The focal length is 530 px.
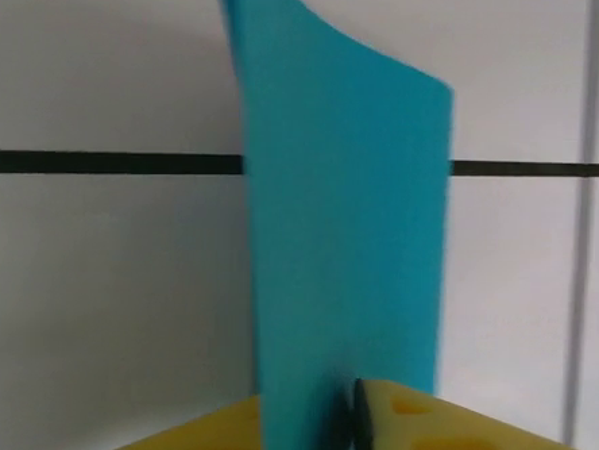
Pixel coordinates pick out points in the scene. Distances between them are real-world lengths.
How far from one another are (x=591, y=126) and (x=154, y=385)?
0.138 meters

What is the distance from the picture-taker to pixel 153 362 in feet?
0.353

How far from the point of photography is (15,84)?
9.2 centimetres

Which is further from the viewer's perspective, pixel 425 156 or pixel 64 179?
pixel 425 156

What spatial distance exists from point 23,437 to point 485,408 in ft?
0.372

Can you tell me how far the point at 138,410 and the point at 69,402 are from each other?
13mm

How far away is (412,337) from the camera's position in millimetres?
127

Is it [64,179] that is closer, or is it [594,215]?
[64,179]

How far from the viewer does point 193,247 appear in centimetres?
10.8

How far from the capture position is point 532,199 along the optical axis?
14.5 cm

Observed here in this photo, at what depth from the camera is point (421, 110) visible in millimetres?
123

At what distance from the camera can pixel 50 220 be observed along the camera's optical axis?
97 mm

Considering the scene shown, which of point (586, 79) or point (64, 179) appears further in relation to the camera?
point (586, 79)

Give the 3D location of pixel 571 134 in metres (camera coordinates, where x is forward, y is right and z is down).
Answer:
(0.149, 0.079, -0.026)

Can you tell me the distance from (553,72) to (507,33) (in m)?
0.020

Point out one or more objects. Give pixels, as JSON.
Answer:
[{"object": "folded teal paper", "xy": [346, 222]}]

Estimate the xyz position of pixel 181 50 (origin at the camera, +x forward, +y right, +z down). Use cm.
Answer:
(10.2, -2.3, -3.3)

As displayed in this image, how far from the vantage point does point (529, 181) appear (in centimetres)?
14.4
